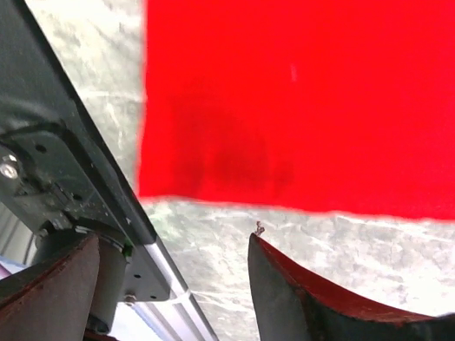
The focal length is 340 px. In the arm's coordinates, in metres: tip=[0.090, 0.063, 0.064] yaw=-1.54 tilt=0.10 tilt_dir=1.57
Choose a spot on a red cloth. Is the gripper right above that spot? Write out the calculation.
Red cloth: pixel (309, 102)
Going straight down, the gripper lands at: (185, 153)
Gap right in the picture: about 0.056 m
Gap up in the picture: about 0.036 m
Picture right, in the arm's axes = (cos(yaw), sin(yaw)) = (cos(-1.54), sin(-1.54)) = (0.031, -1.000)
Picture up, in the arm's axes = (-sin(yaw), cos(yaw)) = (1.000, 0.031)
Move = gap right * picture right + gap up * picture up = 0.056 * (0.031, -1.000) + 0.036 * (1.000, 0.031) = (0.038, -0.055) m
Target = tip + move = (0.090, 0.063) + (0.038, -0.055) = (0.128, 0.008) m
Distance to move = sqrt(0.038^2 + (-0.055)^2) = 0.067 m
Lined up (within 0.02 m)? 0.067 >= 0.02, so no
